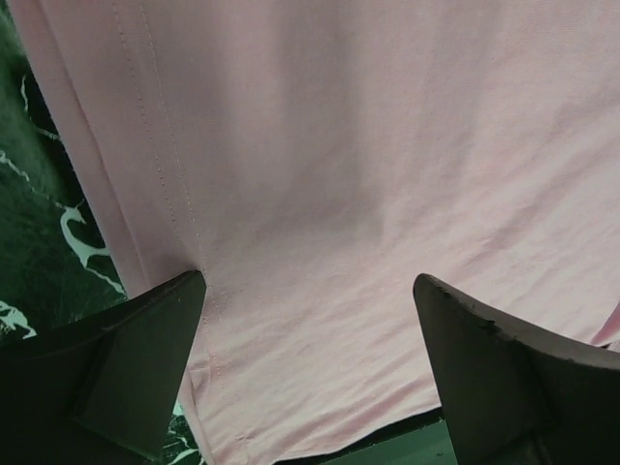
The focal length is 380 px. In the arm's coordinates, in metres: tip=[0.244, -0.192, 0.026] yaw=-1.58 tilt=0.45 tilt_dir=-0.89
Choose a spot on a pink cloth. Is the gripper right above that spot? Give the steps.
Pink cloth: pixel (315, 154)
Where the gripper would land: (293, 260)
Offset right in the image ≈ 0.009 m
Offset up in the image ≈ 0.048 m
Image right, in the arm's axes = (cos(yaw), sin(yaw)) = (cos(-1.58), sin(-1.58)) = (-0.009, -1.000)
Image up, in the arm's axes = (-sin(yaw), cos(yaw)) = (1.000, -0.009)
Move = offset right · image right + offset up · image up = 0.009 · (-0.009, -1.000) + 0.048 · (1.000, -0.009) = (0.048, -0.009) m
New position = tip + move = (0.244, -0.192) + (0.048, -0.009) = (0.292, -0.201) m
Distance to move = √(0.048² + (-0.009)²) = 0.049 m
Lined up (within 0.02 m)? 0.049 ≥ 0.02, so no
